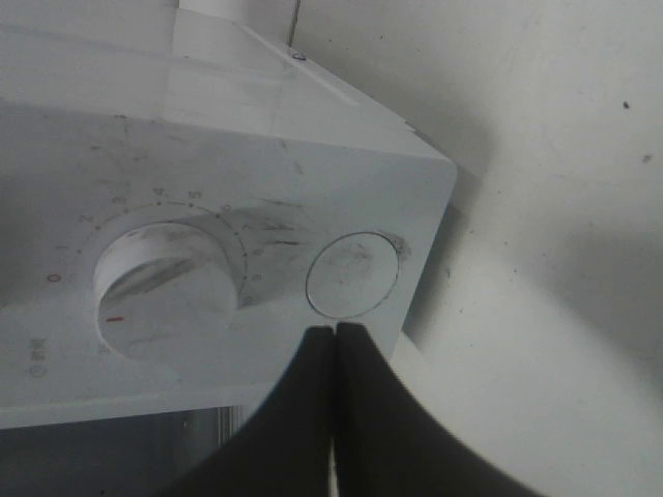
- nearer to lens (the point at 144,167 / the point at 98,57): The point at 144,167.
- closer one (the point at 135,245, the point at 222,355): The point at 135,245.
- measured depth of the point at 465,392: 19.5 cm.
- the point at 326,103 distance to camera: 20.8 cm.
- the point at 328,112 z-depth: 19.3 cm.
- the point at 465,392 / the point at 326,103 distance: 12.4 cm.
